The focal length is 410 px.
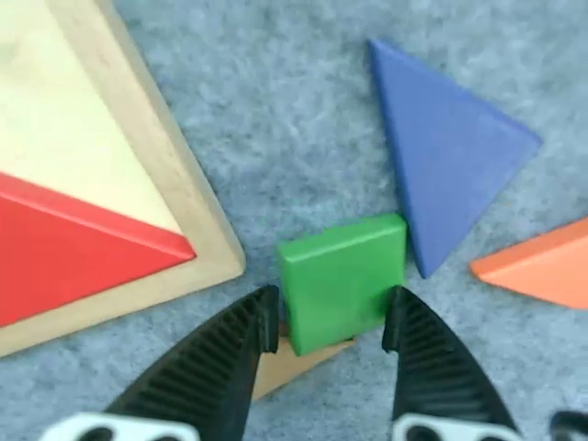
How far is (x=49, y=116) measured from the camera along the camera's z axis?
0.322ft

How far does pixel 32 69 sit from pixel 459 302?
131mm

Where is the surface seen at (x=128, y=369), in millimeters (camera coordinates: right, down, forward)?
(-61, 52, 144)

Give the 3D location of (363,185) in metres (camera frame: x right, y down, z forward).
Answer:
(0.015, -0.010, 0.110)

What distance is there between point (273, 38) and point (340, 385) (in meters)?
0.118

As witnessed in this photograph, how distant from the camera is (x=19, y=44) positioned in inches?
3.57

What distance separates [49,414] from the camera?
0.155m

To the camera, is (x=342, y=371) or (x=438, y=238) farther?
(x=342, y=371)

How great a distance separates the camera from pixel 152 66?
0.313 feet

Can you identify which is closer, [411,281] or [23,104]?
[23,104]

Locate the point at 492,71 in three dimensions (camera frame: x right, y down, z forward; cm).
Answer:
(4.3, -3.5, 9.6)

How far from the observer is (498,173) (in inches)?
3.92

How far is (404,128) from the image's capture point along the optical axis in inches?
3.71

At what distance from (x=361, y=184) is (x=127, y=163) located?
0.060m

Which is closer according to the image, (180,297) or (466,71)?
(466,71)

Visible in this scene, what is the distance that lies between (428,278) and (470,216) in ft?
0.094

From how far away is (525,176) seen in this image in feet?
0.359

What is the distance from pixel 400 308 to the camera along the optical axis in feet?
0.357

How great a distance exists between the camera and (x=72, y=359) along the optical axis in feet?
0.464

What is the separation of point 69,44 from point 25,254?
5.5 centimetres

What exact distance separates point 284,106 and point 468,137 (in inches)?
1.71
